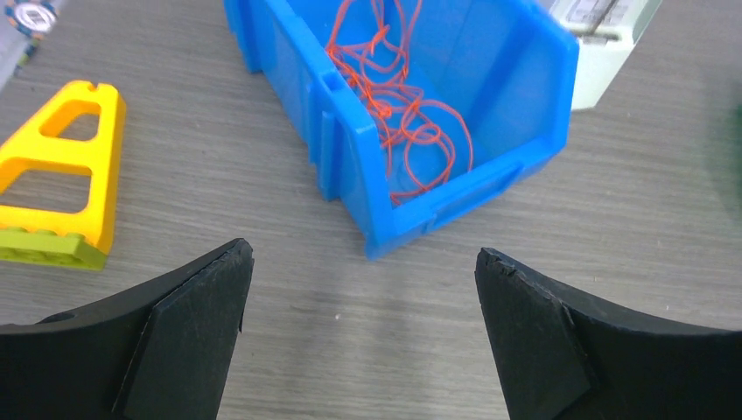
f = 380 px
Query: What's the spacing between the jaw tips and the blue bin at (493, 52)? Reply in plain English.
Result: The distance from the fingertips to the blue bin at (493, 52) is 19.0 centimetres.
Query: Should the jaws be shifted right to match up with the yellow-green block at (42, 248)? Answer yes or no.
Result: no
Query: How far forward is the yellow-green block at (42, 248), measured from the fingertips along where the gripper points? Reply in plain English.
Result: For the fingertips to be even with the yellow-green block at (42, 248), the arm must advance 3.5 centimetres.
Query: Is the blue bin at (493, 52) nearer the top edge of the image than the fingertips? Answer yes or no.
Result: Yes.
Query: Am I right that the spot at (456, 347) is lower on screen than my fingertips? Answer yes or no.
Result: Yes.
